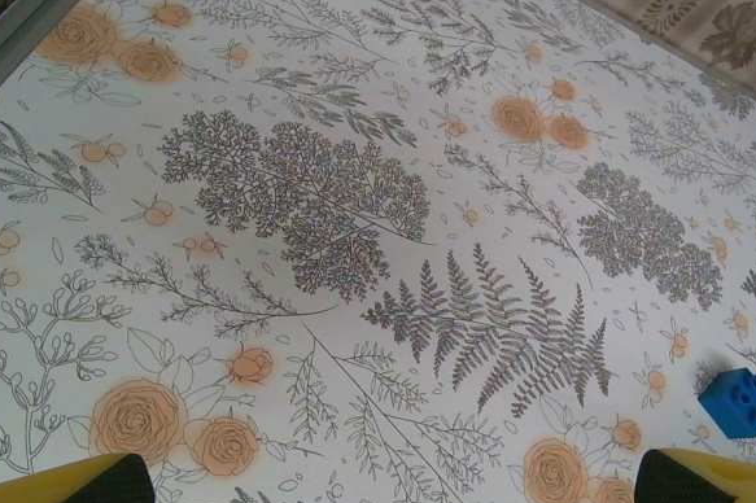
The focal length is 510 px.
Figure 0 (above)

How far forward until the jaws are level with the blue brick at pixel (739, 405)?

17.5 cm.

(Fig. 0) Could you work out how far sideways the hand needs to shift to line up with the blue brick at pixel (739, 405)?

Right: 21.4 cm.

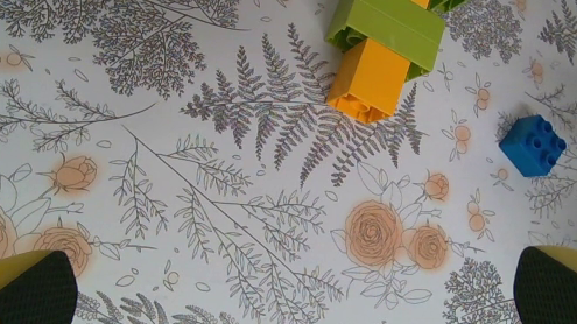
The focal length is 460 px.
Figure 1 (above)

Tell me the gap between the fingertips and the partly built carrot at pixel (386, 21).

21.0 cm.

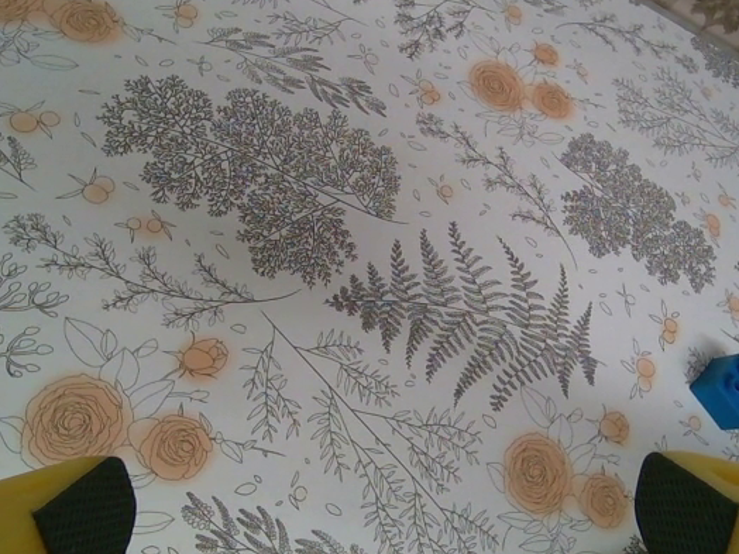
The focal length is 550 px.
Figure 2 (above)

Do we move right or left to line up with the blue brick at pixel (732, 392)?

Right.

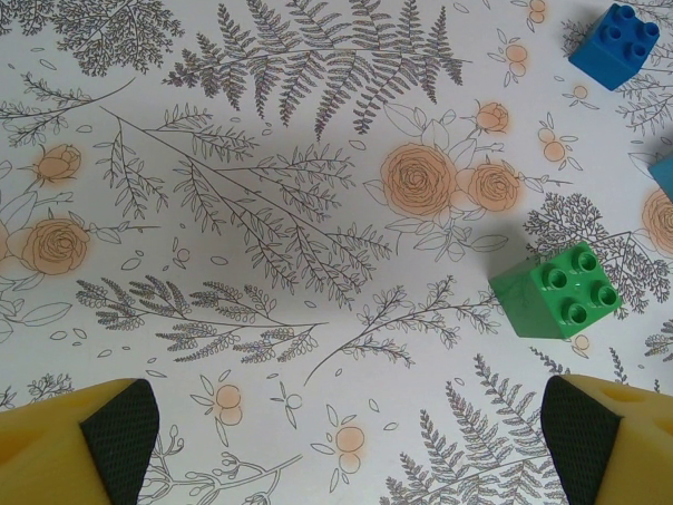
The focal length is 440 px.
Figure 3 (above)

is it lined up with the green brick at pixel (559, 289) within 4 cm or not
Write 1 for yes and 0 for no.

0

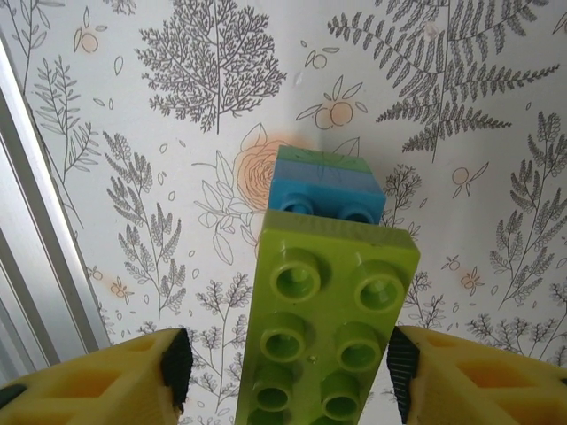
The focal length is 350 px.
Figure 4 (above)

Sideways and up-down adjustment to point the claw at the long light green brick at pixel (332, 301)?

Right: 1.0 cm; up: 1.5 cm.

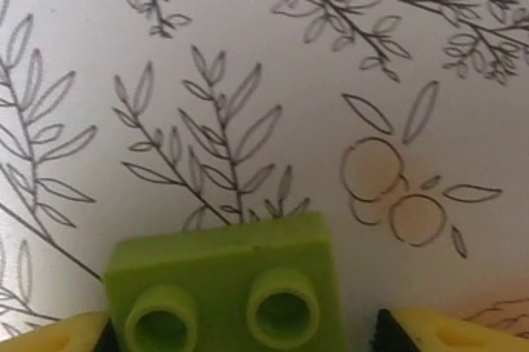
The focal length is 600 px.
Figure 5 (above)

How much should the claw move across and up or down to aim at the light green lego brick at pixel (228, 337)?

Left: 0.4 cm; up: 0.9 cm.

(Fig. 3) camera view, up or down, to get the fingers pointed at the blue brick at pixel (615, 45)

Up.

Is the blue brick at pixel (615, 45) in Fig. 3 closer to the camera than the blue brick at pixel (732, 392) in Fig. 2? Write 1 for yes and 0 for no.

1

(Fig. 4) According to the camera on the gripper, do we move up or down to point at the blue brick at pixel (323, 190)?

Up.

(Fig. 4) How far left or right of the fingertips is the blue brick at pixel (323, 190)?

Right: 1.0 cm.

